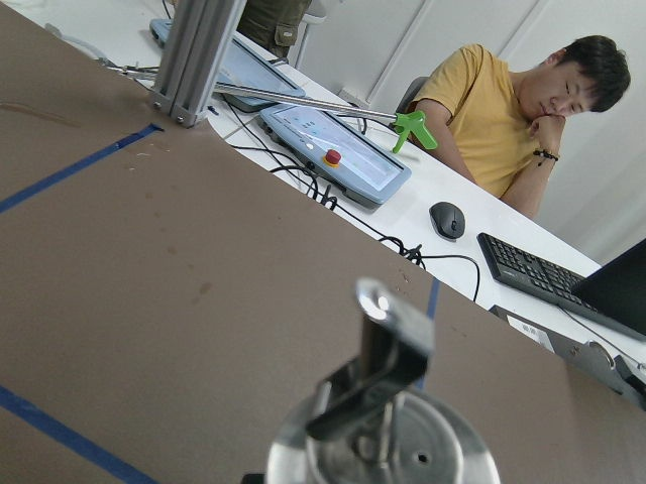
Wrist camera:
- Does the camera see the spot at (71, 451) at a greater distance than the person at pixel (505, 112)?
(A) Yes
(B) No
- B
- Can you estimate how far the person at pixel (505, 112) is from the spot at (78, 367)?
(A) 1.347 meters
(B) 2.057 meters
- A
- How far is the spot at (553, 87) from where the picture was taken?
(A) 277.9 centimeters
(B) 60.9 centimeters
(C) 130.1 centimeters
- C
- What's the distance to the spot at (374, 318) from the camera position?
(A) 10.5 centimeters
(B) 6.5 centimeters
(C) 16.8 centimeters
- C
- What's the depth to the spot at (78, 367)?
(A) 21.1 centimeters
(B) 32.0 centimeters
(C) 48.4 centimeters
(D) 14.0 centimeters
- B
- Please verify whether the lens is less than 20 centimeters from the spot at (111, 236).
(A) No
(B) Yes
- A
